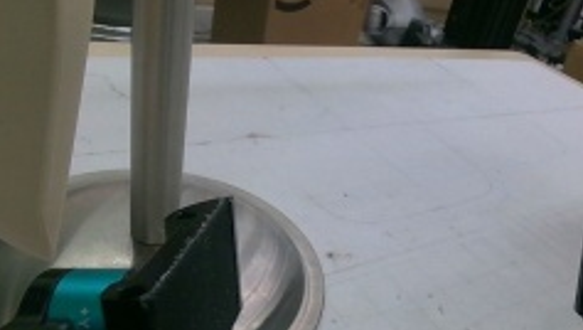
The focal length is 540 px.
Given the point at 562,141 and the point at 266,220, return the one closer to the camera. The point at 266,220
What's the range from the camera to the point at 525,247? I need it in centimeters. 30.1 centimeters
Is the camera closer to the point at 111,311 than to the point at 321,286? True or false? True
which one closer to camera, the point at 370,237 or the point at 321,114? The point at 370,237
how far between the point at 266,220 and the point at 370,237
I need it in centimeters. 5.6 centimeters
